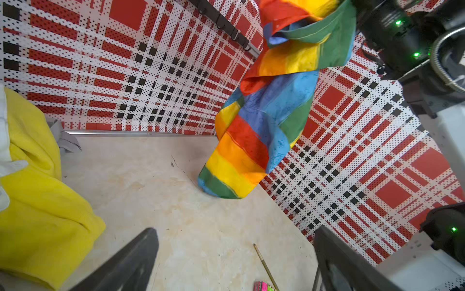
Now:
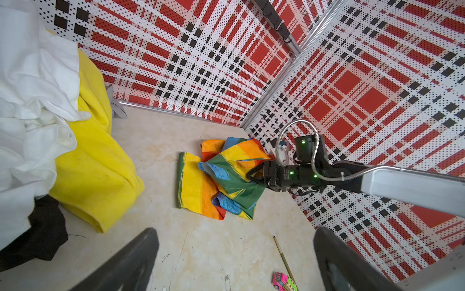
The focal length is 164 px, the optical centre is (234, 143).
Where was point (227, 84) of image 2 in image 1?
[194, 96]
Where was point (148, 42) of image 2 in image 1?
[98, 67]
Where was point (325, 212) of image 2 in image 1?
[303, 208]
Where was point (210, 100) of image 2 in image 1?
[179, 114]
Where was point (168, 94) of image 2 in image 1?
[131, 115]
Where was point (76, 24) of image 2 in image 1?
[5, 59]
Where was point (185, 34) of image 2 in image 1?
[138, 54]
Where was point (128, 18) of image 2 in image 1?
[68, 46]
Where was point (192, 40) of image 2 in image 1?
[148, 59]
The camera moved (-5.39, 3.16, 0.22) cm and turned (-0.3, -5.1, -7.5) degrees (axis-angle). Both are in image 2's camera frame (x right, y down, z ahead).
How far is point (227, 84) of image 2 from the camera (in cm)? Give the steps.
Same point in image 1: (194, 96)
Lens distortion: small
Corrected for the turn = (194, 96) rotated by (0.3, 5.1, 7.5) degrees = (215, 92)
Disparity in x = 215 - 227 = -12 px
Pixels from centre = 215 - 234 = -19 px
Depth = (focal length * move right - pixels from centre * move ahead) / disparity = (164 * (-5.39) - (-19) * 0.22) / (-12) = (-883.96 - (-4.18)) / (-12) = -879.78 / (-12) = 73.3 cm
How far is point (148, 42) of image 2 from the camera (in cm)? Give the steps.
Same point in image 1: (98, 67)
Lens distortion: small, but non-square pixels can throw off triangulation
Estimated depth ~ 46.5 cm
